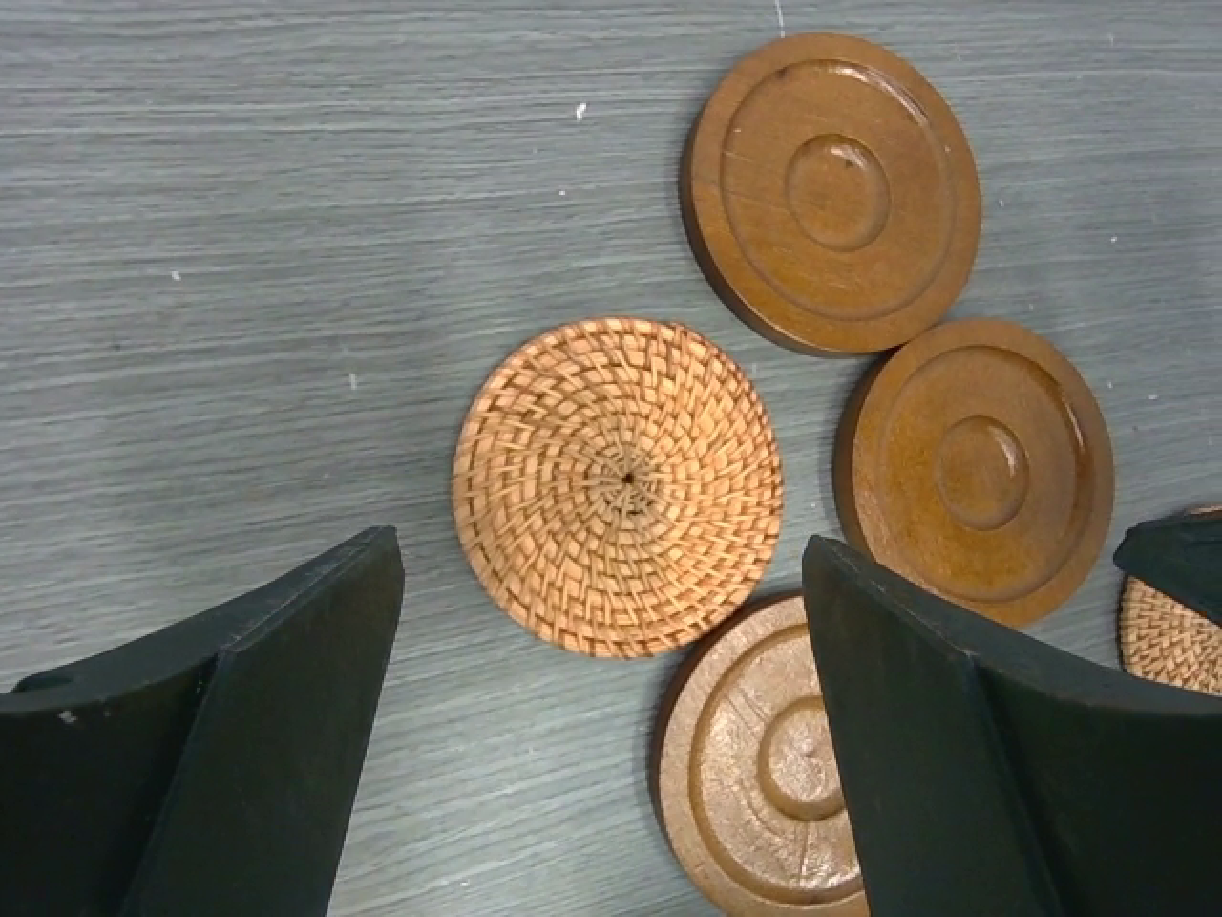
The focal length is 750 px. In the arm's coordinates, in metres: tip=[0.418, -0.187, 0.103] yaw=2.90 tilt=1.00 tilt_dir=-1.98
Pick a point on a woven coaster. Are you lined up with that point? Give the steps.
Woven coaster: at (615, 488)
Where the gripper would land if lowered straight down: (535, 542)
Gap right in the picture ~ 0.024 m
Gap up in the picture ~ 0.016 m
Picture right, in the arm's axes = (cos(yaw), sin(yaw)) = (cos(2.90), sin(2.90)) = (-0.971, 0.239)
Picture up, in the arm's axes = (-sin(yaw), cos(yaw)) = (-0.239, -0.971)
Move = gap right * picture right + gap up * picture up = 0.024 * (-0.971, 0.239) + 0.016 * (-0.239, -0.971) = (-0.027, -0.010) m
New position = tip + move = (0.418, -0.187) + (-0.027, -0.010) = (0.391, -0.197) m
Length of the move = sqrt((-0.027)**2 + (-0.010)**2) = 0.029 m
Lined up (within 0.02 m)? 0.029 >= 0.02, so no
